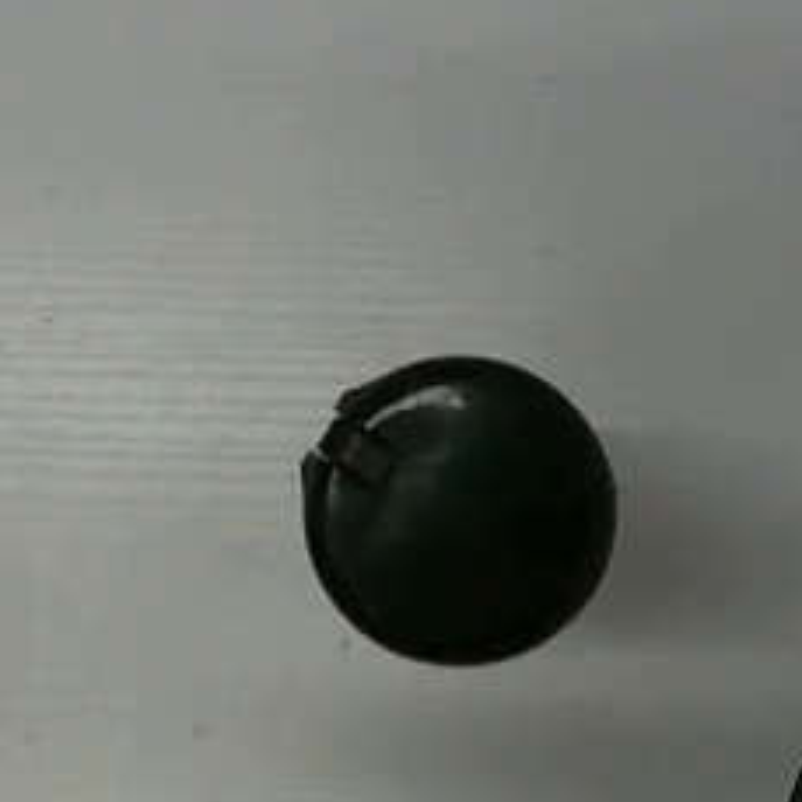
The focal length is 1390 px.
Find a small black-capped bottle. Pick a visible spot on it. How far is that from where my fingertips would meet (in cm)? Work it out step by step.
Where the fingertips would meet: at (376, 794), depth ≈ 14.9 cm
Small black-capped bottle: at (453, 481), depth ≈ 17.6 cm
Forward = object depth − fingertip depth = 17.6 − 14.9 = 2.7 cm
Right of the fingertips ≈ 1.0 cm
Down from the fingertips ≈ -3.6 cm
Straight-line distance = √(forward² + right² + down²) = √(2.7² + 1.0² + (-3.6)²) = 4.6 cm
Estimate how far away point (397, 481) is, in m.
0.176
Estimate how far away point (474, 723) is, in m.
0.284
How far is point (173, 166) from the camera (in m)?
0.280
